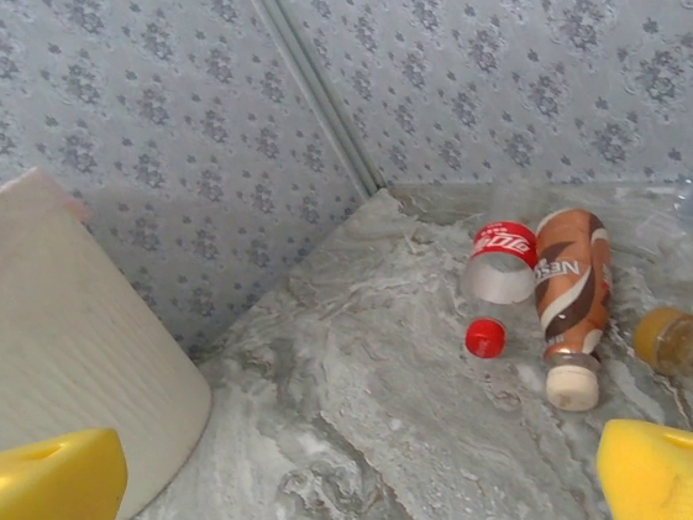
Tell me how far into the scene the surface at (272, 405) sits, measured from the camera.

497 mm

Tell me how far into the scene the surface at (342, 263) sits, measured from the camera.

669 mm

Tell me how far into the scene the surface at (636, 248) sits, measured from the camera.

416 mm

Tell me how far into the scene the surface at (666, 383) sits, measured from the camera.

309 mm

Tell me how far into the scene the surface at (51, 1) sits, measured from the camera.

583 mm

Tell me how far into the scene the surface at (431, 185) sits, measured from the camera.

729 mm

